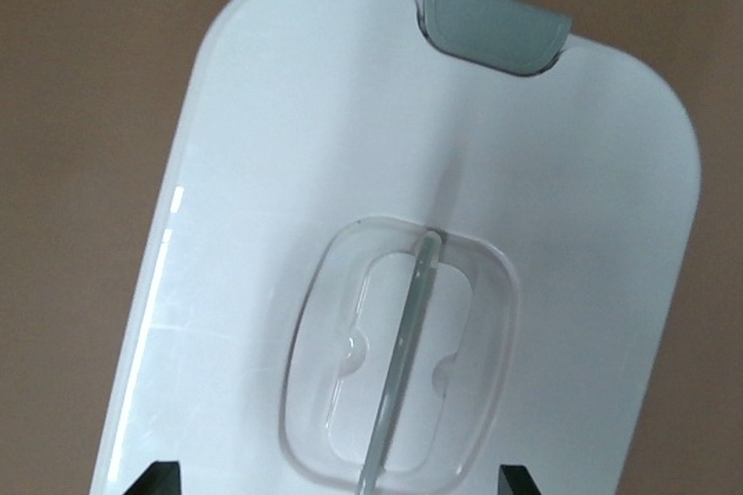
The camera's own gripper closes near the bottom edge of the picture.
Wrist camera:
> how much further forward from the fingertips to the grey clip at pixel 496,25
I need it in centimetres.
About 7.8 centimeters
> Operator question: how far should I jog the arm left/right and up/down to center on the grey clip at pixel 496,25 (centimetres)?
Right by 6.2 centimeters / up by 16.2 centimeters
